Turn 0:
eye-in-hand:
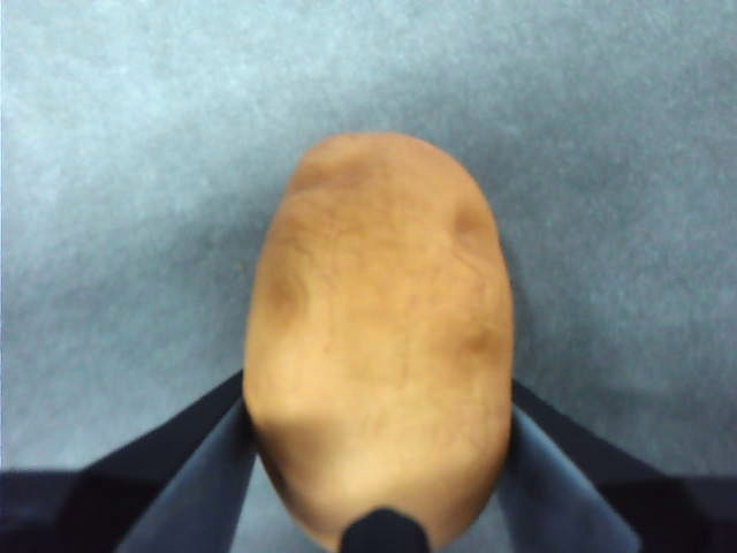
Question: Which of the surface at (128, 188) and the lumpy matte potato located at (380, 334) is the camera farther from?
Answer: The surface at (128, 188)

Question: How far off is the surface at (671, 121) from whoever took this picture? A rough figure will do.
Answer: Roughly 6 inches

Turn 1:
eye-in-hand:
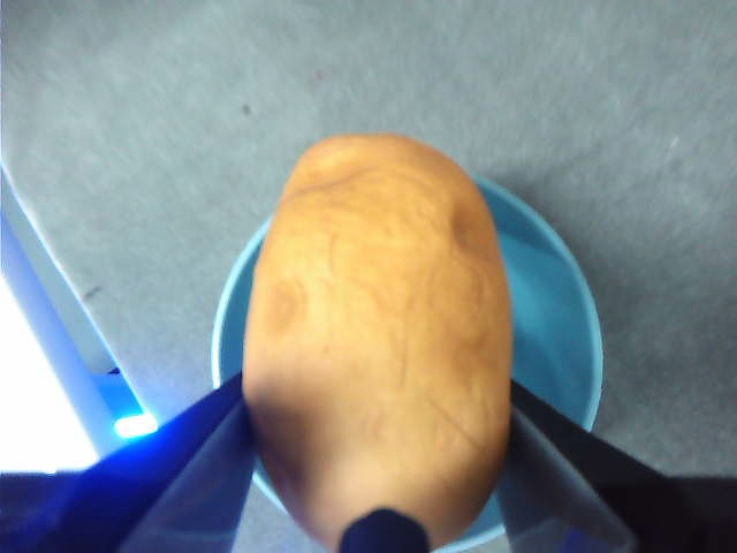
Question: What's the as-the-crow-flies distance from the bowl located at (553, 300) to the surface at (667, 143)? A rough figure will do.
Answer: Roughly 4 inches

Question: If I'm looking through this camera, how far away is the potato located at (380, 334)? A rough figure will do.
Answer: Roughly 3 inches

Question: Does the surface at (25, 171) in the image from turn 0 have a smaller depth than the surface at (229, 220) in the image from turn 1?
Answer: Yep

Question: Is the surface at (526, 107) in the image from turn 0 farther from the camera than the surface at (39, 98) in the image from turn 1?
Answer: Nope

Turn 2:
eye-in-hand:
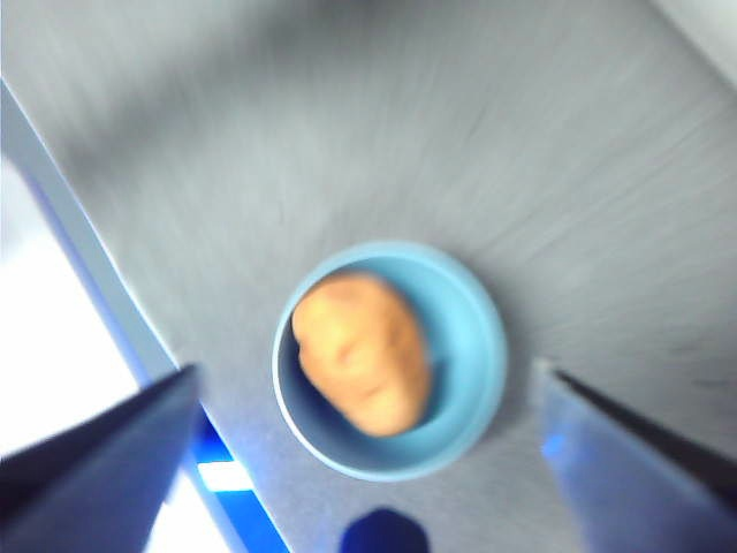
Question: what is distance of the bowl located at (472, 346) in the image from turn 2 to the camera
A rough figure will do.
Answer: Roughly 12 inches

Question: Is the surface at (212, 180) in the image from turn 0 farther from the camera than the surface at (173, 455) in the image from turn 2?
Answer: Yep

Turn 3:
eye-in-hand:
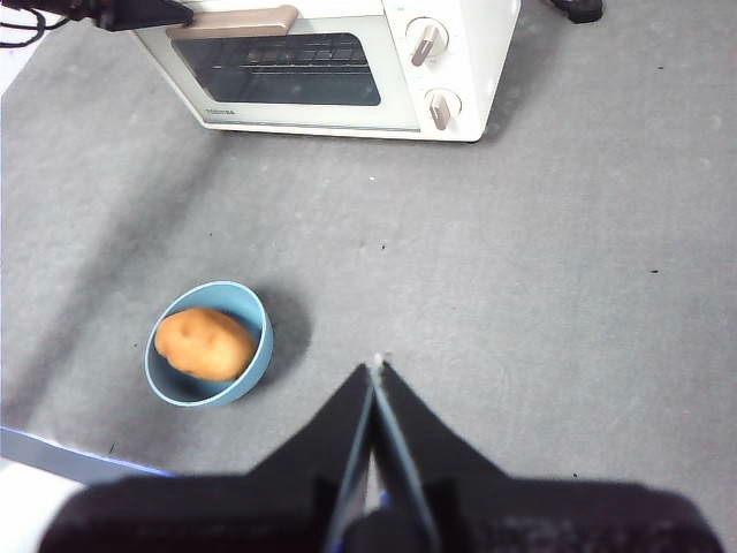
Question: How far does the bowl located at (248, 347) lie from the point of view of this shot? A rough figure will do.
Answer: Roughly 19 inches

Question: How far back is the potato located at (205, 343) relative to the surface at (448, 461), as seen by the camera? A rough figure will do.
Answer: Roughly 15 inches

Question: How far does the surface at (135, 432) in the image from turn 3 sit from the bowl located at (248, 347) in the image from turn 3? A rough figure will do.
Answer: Roughly 6 inches

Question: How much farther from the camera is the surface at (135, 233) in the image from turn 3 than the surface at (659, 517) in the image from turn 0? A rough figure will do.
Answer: 23 inches

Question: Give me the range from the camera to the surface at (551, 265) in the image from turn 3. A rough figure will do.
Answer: Roughly 19 inches

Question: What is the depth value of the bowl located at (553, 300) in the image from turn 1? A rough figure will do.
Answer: Roughly 7 inches

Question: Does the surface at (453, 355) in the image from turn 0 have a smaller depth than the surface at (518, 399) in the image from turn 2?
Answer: Yep

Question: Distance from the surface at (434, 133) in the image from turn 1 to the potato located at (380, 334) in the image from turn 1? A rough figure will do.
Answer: Roughly 6 inches

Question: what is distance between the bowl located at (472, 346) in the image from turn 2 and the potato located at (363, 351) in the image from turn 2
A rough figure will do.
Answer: Roughly 3 inches

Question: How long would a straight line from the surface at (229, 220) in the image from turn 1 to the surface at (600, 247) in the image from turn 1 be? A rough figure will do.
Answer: Roughly 6 inches

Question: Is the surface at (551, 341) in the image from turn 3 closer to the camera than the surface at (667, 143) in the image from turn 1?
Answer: Nope

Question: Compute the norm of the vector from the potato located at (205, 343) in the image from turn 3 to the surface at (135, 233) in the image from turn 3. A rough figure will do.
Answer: Roughly 10 inches

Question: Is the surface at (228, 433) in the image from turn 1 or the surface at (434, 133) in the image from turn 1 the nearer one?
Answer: The surface at (228, 433) in the image from turn 1

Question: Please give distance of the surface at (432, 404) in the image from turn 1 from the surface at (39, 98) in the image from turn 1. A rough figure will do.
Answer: Roughly 10 inches

